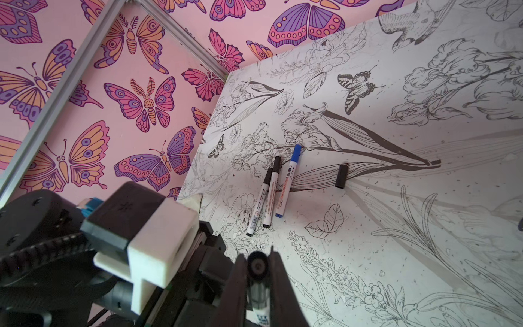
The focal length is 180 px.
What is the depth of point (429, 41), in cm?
28.1
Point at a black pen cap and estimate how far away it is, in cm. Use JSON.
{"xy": [269, 170], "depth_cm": 39.2}
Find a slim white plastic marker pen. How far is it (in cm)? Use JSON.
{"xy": [286, 187], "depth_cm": 34.6}
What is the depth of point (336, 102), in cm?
35.4
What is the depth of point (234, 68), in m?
0.748
